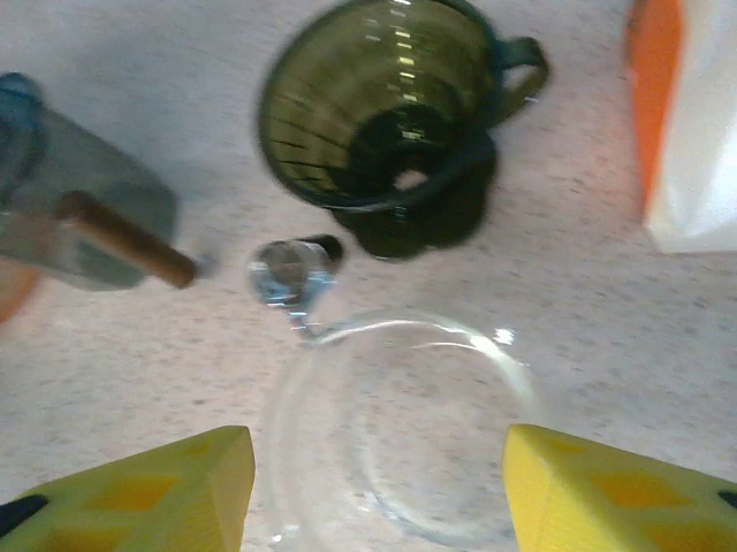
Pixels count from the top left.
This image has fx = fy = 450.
Query: Direction check: does moving the dark handle at [521, 52] to the wooden handle at [98, 223] mean going left or right in the image?
Result: Left
Query: For the wooden handle at [98, 223] to reach the dark handle at [521, 52], which vertical direction in the image does it need to move?
Result: Up
